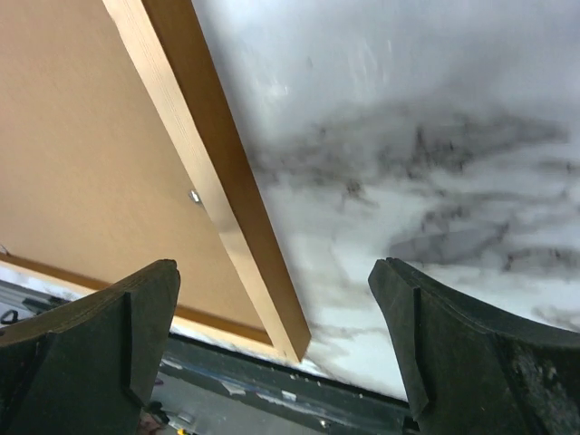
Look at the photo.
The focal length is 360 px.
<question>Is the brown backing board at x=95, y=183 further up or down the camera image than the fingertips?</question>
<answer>up</answer>
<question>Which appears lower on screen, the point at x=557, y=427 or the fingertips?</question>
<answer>the point at x=557, y=427</answer>
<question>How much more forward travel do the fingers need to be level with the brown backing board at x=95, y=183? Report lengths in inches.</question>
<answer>3</answer>
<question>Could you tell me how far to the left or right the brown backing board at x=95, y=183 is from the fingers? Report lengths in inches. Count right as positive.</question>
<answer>-4</answer>
